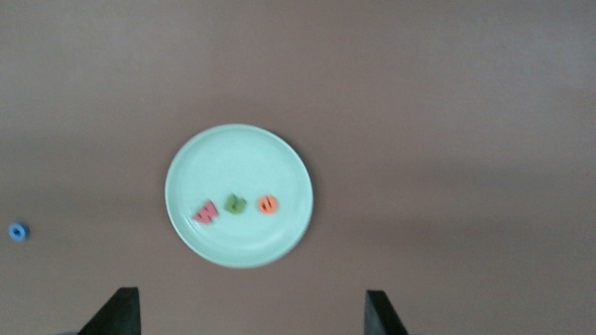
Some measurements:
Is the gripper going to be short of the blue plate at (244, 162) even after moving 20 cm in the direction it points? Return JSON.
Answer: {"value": true}
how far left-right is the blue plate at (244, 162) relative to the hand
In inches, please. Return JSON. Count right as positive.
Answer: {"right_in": -1.4}
